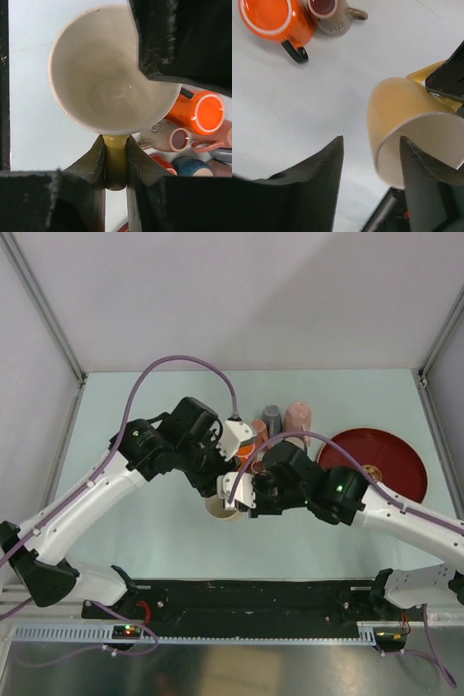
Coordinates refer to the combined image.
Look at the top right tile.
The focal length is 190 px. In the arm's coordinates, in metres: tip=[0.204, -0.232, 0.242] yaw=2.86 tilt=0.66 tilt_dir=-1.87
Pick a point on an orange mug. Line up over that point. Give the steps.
Orange mug: pixel (271, 17)
Spot straight below the gripper: (371, 139)
Gap right in the picture ~ -0.141 m
Gap up in the picture ~ 0.131 m
Picture right, in the arm's axes = (cos(yaw), sin(yaw)) = (cos(2.86), sin(2.86)) = (-0.961, 0.278)
Picture up, in the arm's axes = (-sin(yaw), cos(yaw)) = (-0.278, -0.961)
Move = gap right * picture right + gap up * picture up = -0.141 * (-0.961, 0.278) + 0.131 * (-0.278, -0.961) = (0.099, -0.165) m
Target = tip + move = (0.204, -0.232) + (0.099, -0.165) = (0.303, -0.397) m
Distance to move = sqrt(0.099**2 + (-0.165)**2) = 0.192 m
Lined up already (within 0.02 m)? 0.192 >= 0.02, so no
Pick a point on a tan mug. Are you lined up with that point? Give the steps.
Tan mug: pixel (331, 14)
Spot straight below the gripper: (371, 139)
Gap right in the picture ~ -0.054 m
Gap up in the picture ~ 0.133 m
Picture right, in the arm's axes = (cos(yaw), sin(yaw)) = (cos(2.86), sin(2.86)) = (-0.961, 0.278)
Picture up, in the arm's axes = (-sin(yaw), cos(yaw)) = (-0.278, -0.961)
Move = gap right * picture right + gap up * picture up = -0.054 * (-0.961, 0.278) + 0.133 * (-0.278, -0.961) = (0.015, -0.143) m
Target = tip + move = (0.204, -0.232) + (0.015, -0.143) = (0.219, -0.375) m
Distance to move = sqrt(0.015**2 + (-0.143)**2) = 0.144 m
Lined up (within 0.02 m)? 0.144 >= 0.02, so no
